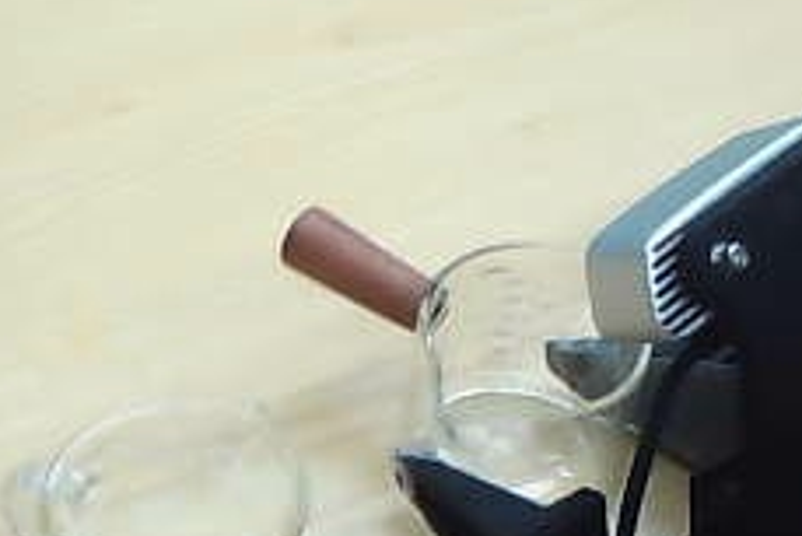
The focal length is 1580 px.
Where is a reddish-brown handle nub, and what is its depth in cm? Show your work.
Location: (341, 257)
Edges: (289, 228), (420, 301)
Size in pixels = sqrt((420 - 289)**2 + (301 - 228)**2) = 150 px
Physical size ~ 4.2 cm
Distance = focal length * physical size / size in pixels = 1580 * 4.2 / 150 = 44.2 cm
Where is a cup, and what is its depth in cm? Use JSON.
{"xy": [169, 509], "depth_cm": 43.1}
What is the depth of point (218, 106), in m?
0.56
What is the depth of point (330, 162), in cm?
53.9
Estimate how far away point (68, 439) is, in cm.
45.0
